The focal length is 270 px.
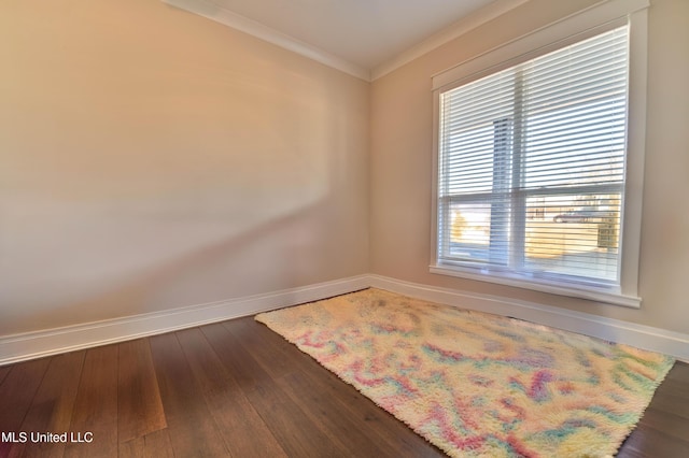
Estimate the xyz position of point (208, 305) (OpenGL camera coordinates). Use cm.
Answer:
(-117, -66, -232)

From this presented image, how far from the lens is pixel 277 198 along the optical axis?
2.68 meters

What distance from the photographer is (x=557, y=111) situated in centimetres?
203

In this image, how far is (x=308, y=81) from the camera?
2.87 metres

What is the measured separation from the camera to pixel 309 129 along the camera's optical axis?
9.48ft

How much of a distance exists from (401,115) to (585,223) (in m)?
2.00

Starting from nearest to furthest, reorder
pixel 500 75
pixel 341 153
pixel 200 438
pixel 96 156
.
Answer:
pixel 200 438 → pixel 96 156 → pixel 500 75 → pixel 341 153

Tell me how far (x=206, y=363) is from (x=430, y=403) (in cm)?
132

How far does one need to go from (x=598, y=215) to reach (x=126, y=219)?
3.35m

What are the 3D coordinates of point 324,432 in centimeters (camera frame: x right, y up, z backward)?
(-8, -85, -113)

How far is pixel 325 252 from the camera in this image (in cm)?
308

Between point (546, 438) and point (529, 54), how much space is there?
2.54 m

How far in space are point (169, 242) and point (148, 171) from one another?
0.56 meters

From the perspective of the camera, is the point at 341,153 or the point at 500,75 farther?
the point at 341,153

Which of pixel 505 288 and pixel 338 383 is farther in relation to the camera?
pixel 505 288

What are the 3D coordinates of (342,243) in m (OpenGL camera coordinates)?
(-0.02, -0.17, -3.25)

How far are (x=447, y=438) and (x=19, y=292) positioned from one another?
8.42ft

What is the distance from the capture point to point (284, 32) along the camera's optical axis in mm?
2584

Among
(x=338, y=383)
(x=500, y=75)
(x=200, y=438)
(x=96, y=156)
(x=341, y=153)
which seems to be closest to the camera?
(x=200, y=438)

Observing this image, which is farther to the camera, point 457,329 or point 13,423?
point 457,329

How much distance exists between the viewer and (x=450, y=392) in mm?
1355

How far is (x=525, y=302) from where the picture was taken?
2.22 m

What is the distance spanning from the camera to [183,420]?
119 cm
